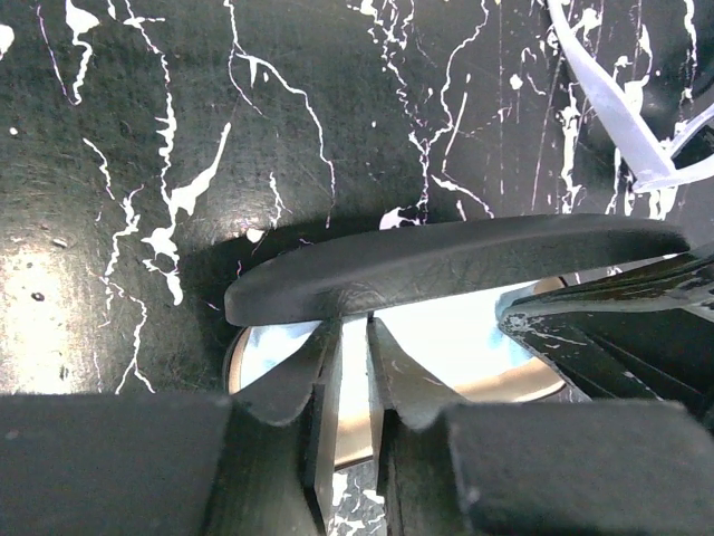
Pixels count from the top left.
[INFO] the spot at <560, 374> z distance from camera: 178 mm
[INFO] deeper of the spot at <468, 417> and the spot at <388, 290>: The spot at <388, 290>
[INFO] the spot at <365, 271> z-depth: 121 mm
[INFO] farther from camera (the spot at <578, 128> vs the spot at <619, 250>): The spot at <578, 128>
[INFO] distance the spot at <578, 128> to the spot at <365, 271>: 159 mm
